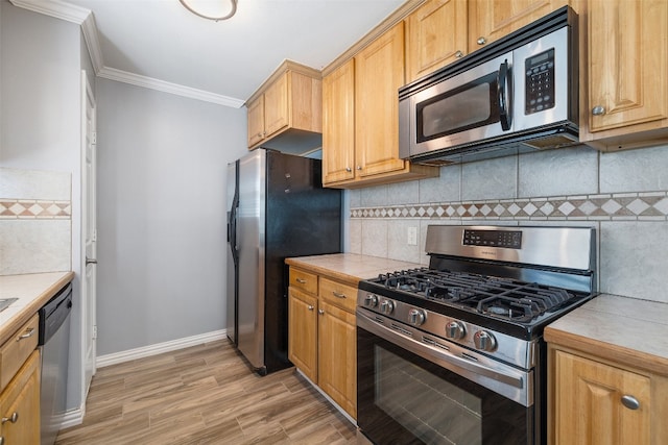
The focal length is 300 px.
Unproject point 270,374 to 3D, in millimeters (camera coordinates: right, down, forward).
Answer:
(-487, 1176, 2334)

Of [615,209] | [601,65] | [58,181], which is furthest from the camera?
[58,181]

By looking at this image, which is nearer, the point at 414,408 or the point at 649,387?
the point at 649,387

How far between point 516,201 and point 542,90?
1.93ft

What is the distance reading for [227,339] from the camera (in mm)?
2994

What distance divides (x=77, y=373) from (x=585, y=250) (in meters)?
2.67

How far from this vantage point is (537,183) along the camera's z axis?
4.69 ft

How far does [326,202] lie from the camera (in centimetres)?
258

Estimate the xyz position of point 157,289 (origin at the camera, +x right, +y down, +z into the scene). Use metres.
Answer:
(-1.57, 0.59, 2.69)

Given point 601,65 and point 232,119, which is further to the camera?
point 232,119

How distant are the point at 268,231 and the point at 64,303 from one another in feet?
3.93

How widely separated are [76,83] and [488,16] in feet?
7.33

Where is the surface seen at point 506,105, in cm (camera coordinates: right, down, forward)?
(67, -45, 117)

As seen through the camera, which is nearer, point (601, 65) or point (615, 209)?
point (601, 65)

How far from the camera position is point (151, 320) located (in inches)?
105

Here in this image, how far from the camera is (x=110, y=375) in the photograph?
7.63 feet

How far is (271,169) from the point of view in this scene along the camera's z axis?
89.7 inches

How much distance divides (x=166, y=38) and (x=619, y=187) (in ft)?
8.71

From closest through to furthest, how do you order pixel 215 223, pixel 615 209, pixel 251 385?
pixel 615 209, pixel 251 385, pixel 215 223

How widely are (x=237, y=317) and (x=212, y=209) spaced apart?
1055 millimetres

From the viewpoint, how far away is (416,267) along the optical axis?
77.0 inches

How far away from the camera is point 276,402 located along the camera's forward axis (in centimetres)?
199

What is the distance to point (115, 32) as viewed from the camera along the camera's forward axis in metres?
1.99
